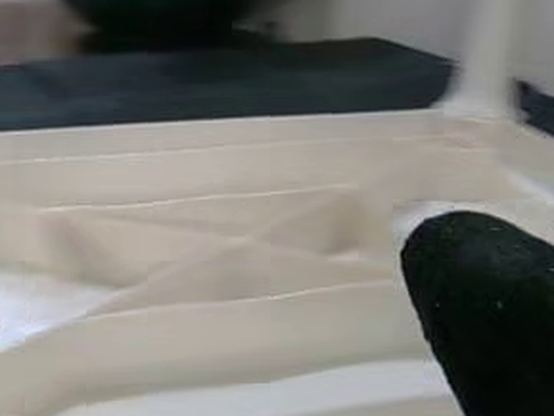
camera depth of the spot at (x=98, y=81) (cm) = 75
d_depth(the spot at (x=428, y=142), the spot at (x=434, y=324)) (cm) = 39
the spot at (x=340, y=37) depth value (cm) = 102
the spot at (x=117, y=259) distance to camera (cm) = 33
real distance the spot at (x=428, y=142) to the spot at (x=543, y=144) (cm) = 6
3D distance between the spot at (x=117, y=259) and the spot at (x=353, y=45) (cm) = 65
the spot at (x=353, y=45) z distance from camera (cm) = 92
